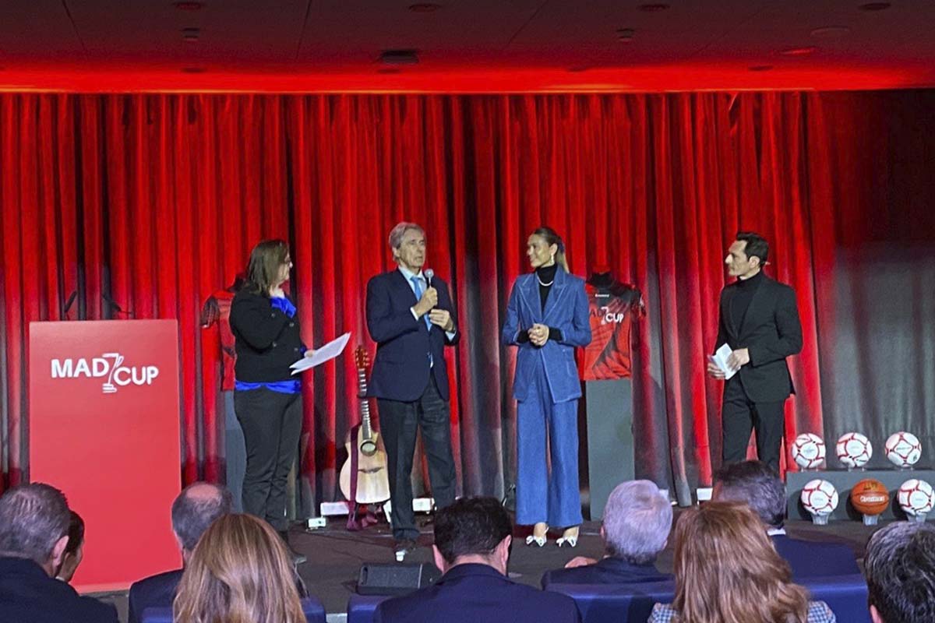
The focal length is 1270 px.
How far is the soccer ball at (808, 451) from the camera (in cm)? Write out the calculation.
Edges: (808, 432), (808, 469)
Actual span ≈ 21.8 cm
Span in the image = 469 - 432 = 37 px
Depth = focal length * actual span / span in the image = 1270 * 21.8 / 37 = 748.3 cm
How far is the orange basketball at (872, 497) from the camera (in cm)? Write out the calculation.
Edges: (849, 497), (889, 497)
Actual span ≈ 22.9 cm
Span in the image = 889 - 849 = 40 px
Depth = focal length * actual span / span in the image = 1270 * 22.9 / 40 = 727.1 cm
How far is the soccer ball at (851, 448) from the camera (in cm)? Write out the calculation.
Edges: (835, 449), (872, 449)
Actual span ≈ 22.0 cm
Span in the image = 872 - 835 = 37 px
Depth = focal length * actual span / span in the image = 1270 * 22.0 / 37 = 755.1 cm
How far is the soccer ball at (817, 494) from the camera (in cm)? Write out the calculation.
Edges: (800, 496), (838, 496)
Actual span ≈ 21.7 cm
Span in the image = 838 - 800 = 38 px
Depth = focal length * actual span / span in the image = 1270 * 21.7 / 38 = 725.2 cm
